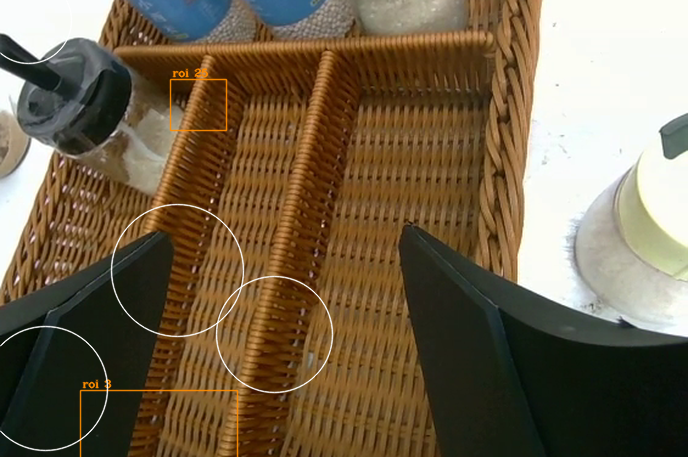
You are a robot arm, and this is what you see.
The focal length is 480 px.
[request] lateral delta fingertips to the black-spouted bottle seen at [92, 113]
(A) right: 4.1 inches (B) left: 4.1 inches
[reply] B
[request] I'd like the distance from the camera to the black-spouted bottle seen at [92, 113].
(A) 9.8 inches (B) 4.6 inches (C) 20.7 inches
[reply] A
